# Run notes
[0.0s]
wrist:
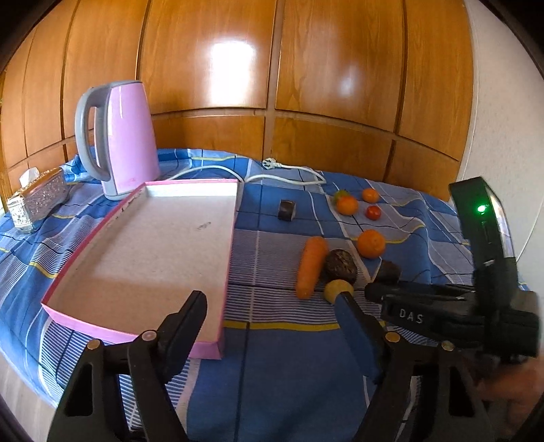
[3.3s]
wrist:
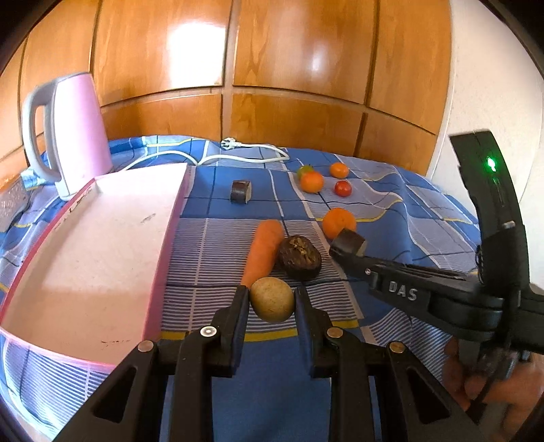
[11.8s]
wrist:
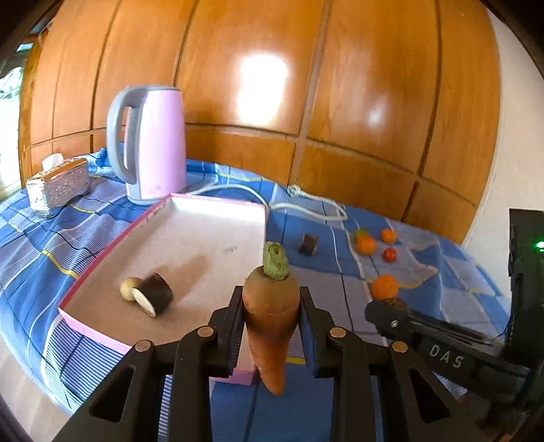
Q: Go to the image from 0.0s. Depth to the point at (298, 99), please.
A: 455mm.
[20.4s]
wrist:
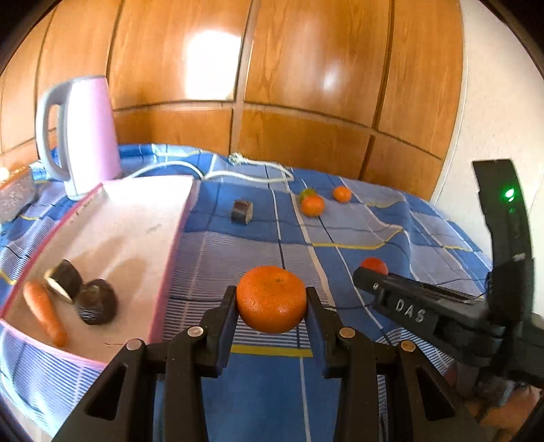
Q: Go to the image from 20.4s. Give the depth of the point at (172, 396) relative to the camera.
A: 42mm.
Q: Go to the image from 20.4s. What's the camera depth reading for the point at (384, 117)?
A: 470mm.
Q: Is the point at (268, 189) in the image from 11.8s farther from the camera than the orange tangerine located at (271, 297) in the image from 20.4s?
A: Yes.
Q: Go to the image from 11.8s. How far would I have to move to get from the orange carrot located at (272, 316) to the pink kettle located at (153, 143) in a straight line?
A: 377mm.
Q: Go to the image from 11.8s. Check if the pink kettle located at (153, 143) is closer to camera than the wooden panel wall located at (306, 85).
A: Yes.
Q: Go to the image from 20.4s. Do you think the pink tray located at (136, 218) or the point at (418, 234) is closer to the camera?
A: The pink tray located at (136, 218).
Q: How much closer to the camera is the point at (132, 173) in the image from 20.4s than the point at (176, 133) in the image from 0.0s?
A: 107mm.
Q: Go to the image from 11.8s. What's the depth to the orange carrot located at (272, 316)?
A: 94mm.
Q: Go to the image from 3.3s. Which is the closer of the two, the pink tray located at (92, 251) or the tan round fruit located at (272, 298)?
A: The tan round fruit.
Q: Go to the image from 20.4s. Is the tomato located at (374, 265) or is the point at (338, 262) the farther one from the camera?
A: The point at (338, 262).
